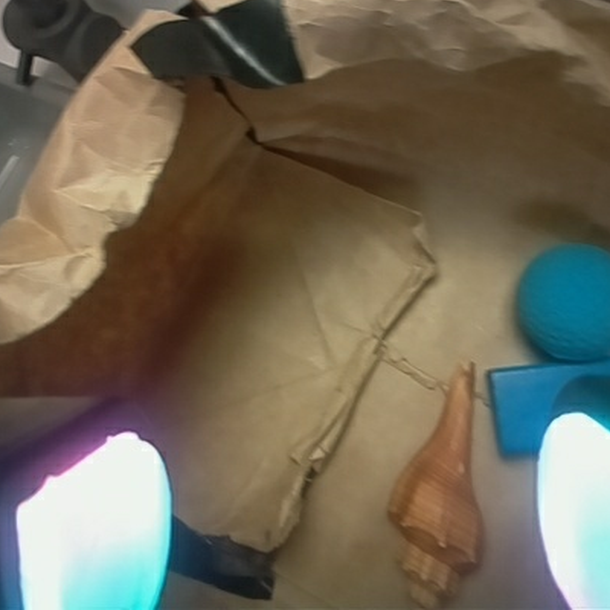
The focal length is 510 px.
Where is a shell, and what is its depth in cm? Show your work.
Position in the image: (435, 511)
Edges: (395, 488), (471, 483)
Size in the image = √((471 − 395)² + (488 − 483)²) = 76 px
True size ≈ 2.6 cm
Distance from the camera = focal length × true size ÷ size in the image = 510 × 2.6 ÷ 76 = 17.4 cm
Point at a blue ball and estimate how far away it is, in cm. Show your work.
Position in the image: (578, 290)
Edges: (578, 244), (578, 360)
Size in the image = 360 − 244 = 116 px
True size ≈ 4.1 cm
Distance from the camera = focal length × true size ÷ size in the image = 510 × 4.1 ÷ 116 = 18.0 cm
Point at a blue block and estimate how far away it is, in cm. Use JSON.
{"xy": [523, 389], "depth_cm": 17.4}
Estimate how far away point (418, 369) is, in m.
0.196
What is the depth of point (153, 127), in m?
0.118
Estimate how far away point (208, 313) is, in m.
0.217
